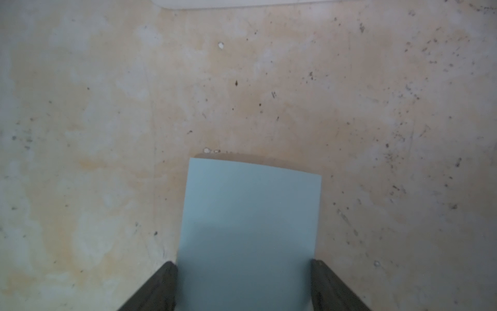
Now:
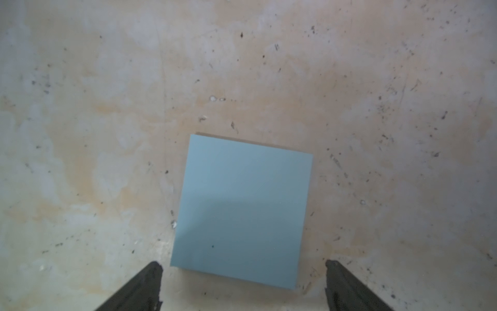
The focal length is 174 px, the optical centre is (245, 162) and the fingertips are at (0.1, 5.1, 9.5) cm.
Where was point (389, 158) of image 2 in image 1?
[402, 212]
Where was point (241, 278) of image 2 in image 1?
out of view
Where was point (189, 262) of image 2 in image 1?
out of view
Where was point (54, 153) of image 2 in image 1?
[31, 214]
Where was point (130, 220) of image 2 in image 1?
[113, 292]
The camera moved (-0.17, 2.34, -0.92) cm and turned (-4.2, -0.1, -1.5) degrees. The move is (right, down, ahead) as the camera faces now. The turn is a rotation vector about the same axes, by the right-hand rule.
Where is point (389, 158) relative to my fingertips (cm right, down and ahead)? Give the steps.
Match in image 1: (402, 212)
Lens distortion: small, but non-square pixels can throw off triangulation
Depth ≈ 10.8 cm
Right of the camera = (x - centre x) * depth / focal length = (389 - 245) * 10.8 / 174 = 8.9 cm
Down from the camera = (y - centre y) * depth / focal length = (158 - 162) * 10.8 / 174 = -0.2 cm
From the fingertips = (right, down, depth) - fingertips = (8.9, -0.2, 10.8) - (0.1, 5.1, 9.5) = (8.8, -5.3, 1.3) cm
Between the fingers? no
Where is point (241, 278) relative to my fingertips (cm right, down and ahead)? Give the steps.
Match in image 1: out of view, so can't triangulate
Depth ≈ 9.9 cm
Right of the camera ≈ -0.2 cm
Down from the camera ≈ 6.1 cm
From the fingertips = (right, down, depth) - fingertips = (-0.2, 6.1, 9.9) - (0.1, 5.1, 9.5) = (-0.3, 1.0, 0.4) cm
Between the fingers? maybe
